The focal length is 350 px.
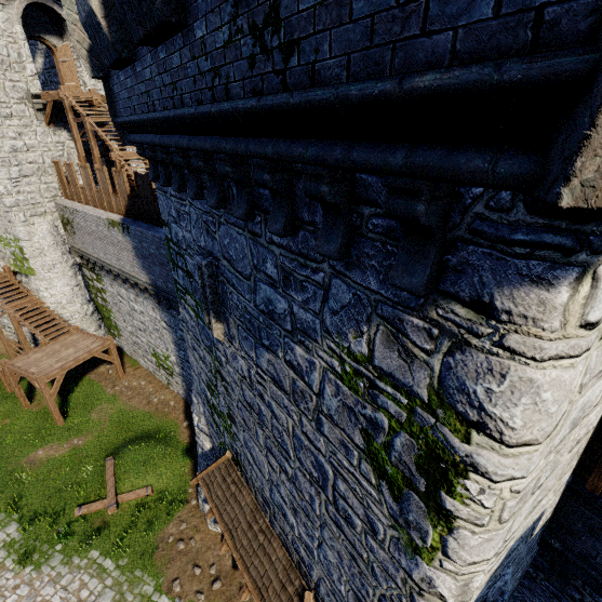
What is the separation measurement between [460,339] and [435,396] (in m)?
0.63

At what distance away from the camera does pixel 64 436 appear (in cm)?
1804

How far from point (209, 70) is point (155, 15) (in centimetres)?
87

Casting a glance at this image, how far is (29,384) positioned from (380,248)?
25844 millimetres

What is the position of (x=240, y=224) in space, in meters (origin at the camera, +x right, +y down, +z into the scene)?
(-0.91, -1.17, 5.37)

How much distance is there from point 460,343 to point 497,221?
921mm

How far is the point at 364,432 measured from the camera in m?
3.95

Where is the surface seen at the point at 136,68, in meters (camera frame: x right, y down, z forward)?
(-2.78, -3.94, 6.12)

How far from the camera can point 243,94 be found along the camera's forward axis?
336 centimetres

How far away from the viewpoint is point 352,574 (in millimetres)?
5198

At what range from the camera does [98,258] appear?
63.9ft

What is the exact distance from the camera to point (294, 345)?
488 cm

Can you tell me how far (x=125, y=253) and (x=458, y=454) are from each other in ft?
57.2

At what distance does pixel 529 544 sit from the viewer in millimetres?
4847

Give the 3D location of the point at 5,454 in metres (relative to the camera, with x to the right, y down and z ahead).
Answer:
(-14.49, 7.59, 17.18)

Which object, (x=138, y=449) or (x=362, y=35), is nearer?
(x=362, y=35)

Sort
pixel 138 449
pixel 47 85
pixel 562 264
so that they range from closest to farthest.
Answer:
pixel 562 264 → pixel 138 449 → pixel 47 85

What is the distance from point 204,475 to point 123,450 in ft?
28.2

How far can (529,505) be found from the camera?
11.3ft

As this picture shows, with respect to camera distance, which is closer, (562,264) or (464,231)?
(562,264)

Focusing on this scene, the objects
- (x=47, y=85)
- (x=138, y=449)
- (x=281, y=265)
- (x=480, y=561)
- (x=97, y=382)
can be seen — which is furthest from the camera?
(x=47, y=85)

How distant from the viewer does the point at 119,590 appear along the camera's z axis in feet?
39.0

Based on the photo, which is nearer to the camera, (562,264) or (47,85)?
(562,264)
